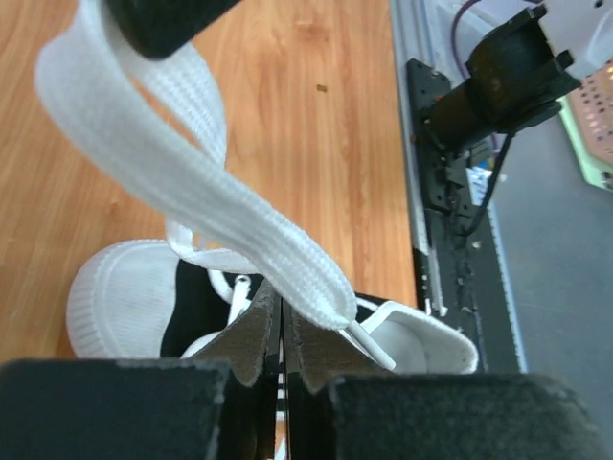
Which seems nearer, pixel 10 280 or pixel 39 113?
pixel 10 280

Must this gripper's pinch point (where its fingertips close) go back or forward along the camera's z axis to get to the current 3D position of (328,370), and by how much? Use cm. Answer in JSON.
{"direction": "back", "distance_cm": 7.6}

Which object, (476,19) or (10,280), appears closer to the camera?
(10,280)

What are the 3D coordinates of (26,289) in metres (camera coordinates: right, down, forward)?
(-0.154, 0.033, 0.218)

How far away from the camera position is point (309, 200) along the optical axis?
13.79 inches

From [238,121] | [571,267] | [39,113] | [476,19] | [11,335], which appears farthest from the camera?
[476,19]

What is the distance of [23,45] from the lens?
264 millimetres

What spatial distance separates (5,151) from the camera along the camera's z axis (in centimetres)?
23.6

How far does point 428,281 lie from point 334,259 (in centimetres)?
10.7

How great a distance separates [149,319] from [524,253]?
1.448ft

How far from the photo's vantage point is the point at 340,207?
0.367 meters

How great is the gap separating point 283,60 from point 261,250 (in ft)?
1.203

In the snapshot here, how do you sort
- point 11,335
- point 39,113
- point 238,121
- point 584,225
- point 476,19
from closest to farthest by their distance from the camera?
point 11,335 < point 39,113 < point 238,121 < point 584,225 < point 476,19

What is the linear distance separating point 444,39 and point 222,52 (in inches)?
14.55

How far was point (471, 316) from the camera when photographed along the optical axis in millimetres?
407

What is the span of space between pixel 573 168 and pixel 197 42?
59.8 centimetres

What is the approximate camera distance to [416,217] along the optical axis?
1.375 feet

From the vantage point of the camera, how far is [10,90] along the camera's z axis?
0.818ft

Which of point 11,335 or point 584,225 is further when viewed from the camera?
point 584,225

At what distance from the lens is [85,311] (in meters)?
0.198

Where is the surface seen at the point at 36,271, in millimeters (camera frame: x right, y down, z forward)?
(-151, 23, 223)

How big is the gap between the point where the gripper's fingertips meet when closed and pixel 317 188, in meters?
0.218

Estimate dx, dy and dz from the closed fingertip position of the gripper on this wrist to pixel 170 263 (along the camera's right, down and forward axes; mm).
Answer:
(-66, -1, 74)

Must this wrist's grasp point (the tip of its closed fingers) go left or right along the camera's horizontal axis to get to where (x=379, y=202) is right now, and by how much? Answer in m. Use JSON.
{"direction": "right", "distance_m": 0.077}

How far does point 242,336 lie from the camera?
9.0 centimetres

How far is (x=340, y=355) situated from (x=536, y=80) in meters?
0.367

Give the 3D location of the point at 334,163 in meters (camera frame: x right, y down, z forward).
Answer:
(0.025, -0.061, 0.382)
